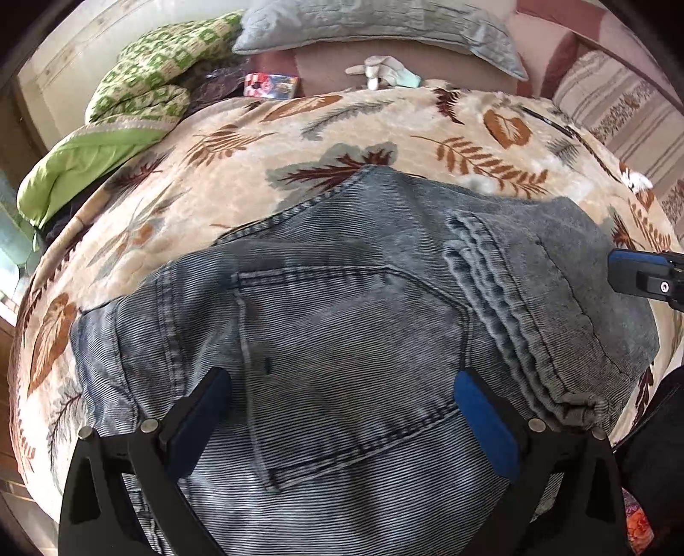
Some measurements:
small colourful box position in the image ... (x=269, y=85)
estimated depth of the leaf-patterned blanket near (x=256, y=141) ... 12.4 in.
measured depth of point (x=447, y=390) ... 4.6 in.
farther from viewpoint point (x=372, y=353) vs point (x=248, y=146) ... Point (x=248, y=146).
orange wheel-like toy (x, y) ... Can't see any orange wheel-like toy.
